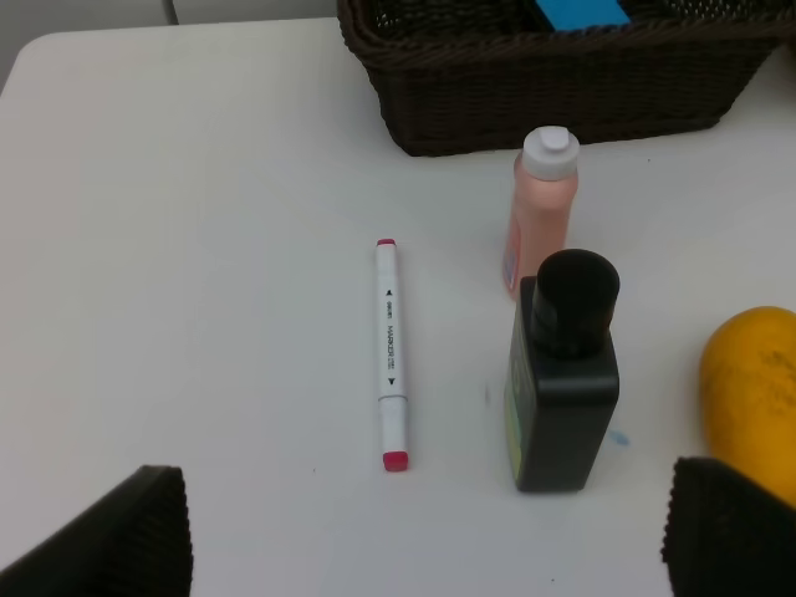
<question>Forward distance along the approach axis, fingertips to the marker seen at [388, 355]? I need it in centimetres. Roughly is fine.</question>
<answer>27 centimetres</answer>
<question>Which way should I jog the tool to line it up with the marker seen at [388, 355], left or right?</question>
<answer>left</answer>
